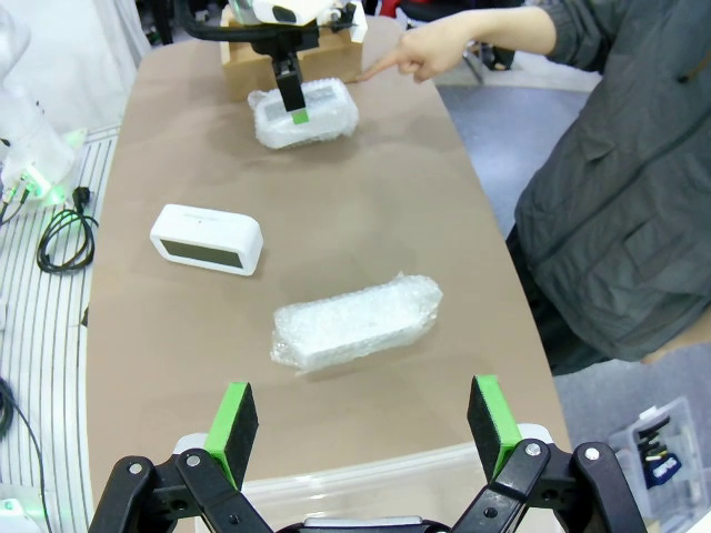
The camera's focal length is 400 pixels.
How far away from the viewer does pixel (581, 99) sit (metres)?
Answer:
2.14 m.
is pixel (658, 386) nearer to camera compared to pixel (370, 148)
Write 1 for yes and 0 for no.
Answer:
0
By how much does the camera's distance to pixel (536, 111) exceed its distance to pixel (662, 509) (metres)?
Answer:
0.94 m.
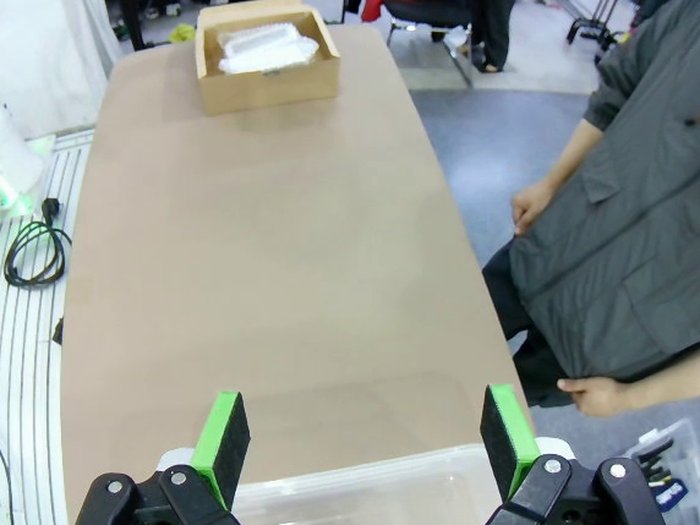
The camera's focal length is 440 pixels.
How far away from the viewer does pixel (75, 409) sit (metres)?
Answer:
0.48 m.
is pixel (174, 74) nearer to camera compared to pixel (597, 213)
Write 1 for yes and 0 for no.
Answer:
0
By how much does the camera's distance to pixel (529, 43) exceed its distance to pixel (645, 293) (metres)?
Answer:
2.10 m.
